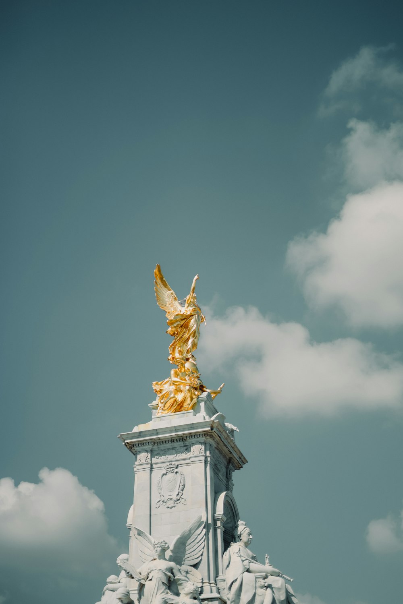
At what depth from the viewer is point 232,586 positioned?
693 inches

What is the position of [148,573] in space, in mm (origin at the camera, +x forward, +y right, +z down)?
(17531, -1432, 7388)

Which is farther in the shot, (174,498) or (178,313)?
(178,313)

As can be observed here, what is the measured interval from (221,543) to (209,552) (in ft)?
1.92

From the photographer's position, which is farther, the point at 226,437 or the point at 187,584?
the point at 226,437

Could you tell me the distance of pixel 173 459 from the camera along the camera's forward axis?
20.5 metres

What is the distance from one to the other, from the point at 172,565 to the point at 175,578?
0.34 metres

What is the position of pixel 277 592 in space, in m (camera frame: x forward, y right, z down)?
(17.66, 2.08, 7.98)

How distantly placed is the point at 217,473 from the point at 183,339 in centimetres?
491

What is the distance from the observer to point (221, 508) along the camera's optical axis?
64.2 ft

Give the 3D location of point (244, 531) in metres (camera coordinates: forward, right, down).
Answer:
(19.11, 1.29, 6.82)

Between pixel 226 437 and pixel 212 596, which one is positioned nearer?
pixel 212 596

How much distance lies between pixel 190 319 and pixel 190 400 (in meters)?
3.27

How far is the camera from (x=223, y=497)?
19984 mm

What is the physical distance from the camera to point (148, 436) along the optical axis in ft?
68.3

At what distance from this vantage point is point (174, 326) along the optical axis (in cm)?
2344

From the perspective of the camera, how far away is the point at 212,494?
64.9ft

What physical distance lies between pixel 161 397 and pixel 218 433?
2.48m

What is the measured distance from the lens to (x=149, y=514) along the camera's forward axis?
64.7 ft

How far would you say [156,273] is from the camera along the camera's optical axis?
969 inches

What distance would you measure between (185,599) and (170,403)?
6538mm
